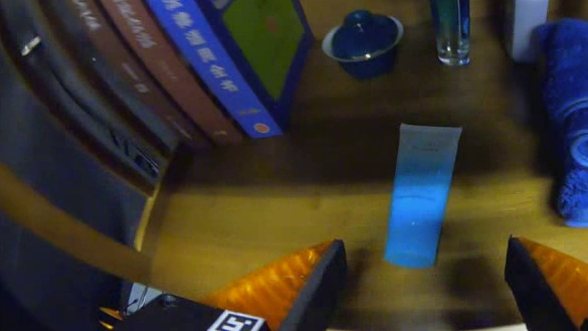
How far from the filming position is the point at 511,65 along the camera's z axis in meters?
0.23

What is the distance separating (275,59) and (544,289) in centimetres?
29.0

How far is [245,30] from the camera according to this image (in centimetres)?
25.1

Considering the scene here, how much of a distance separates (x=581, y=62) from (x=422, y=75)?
0.16m

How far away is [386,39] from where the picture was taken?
25.5cm

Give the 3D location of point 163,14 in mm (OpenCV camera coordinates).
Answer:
(-107, -112, 203)

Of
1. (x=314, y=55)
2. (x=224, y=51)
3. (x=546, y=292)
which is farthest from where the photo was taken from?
(x=314, y=55)

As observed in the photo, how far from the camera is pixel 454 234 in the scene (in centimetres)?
18.6

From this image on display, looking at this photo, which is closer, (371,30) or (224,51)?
(224,51)

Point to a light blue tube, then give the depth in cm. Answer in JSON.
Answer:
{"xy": [421, 196], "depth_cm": 21.0}

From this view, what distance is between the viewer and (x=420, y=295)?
0.18 m

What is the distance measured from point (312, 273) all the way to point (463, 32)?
0.821 feet

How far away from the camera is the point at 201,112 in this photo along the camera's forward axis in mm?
295

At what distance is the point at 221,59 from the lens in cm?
23.6

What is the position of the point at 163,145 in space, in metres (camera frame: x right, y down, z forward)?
(-0.141, -0.018, 0.329)

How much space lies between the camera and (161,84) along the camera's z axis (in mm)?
268

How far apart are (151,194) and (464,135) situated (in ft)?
0.97

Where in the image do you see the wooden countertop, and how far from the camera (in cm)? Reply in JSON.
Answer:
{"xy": [247, 216], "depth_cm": 27.0}

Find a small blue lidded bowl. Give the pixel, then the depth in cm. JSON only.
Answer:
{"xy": [364, 42], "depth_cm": 26.0}

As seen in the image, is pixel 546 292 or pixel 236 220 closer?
pixel 546 292
